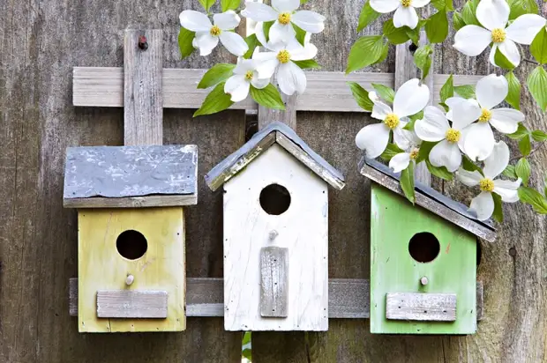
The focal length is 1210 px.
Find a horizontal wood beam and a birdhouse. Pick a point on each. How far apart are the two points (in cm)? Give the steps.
Horizontal wood beam: at (340, 299), depth ≈ 125.2 cm
Birdhouse: at (276, 232), depth ≈ 118.9 cm
Offset across the image ≈ 9.8 cm
Depth offset = 125.2 - 118.9 = 6.3 cm
Total distance = √(offset across the image² + depth offset²) = √(9.8² + 6.3²) = 11.7 cm
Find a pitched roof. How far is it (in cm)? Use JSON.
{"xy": [263, 144], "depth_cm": 118.7}
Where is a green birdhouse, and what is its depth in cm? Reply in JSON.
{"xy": [421, 258], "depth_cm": 127.3}
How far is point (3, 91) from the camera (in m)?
1.282
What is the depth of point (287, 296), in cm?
118.6
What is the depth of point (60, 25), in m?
1.282
